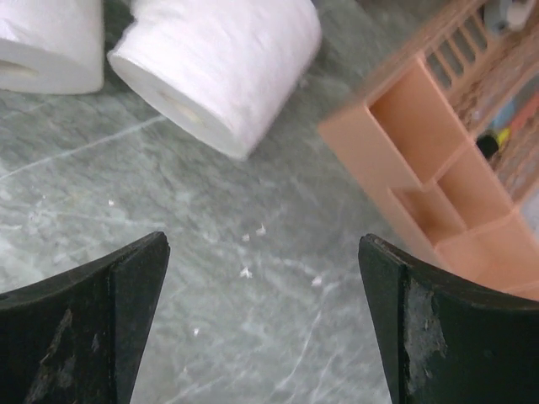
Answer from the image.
Question: how far do I still have to push forward to be even with the roll at (217, 65)
No need to be exact.
Answer: I'd say 10 cm.

Question: How far am I from the peach slotted file organizer at (405, 135), measured at the fingertips? No need to be exact.
Answer: It's 22 cm.

Question: Align with the roll at (217, 65): left or right?
Answer: Easy: left.

